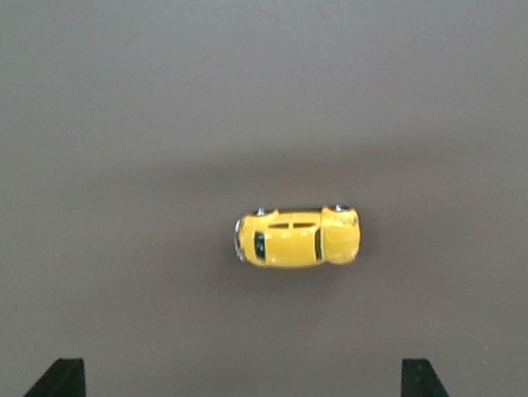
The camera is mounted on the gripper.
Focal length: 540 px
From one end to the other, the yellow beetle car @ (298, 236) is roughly eleven centimetres.
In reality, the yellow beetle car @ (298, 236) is five centimetres wide.
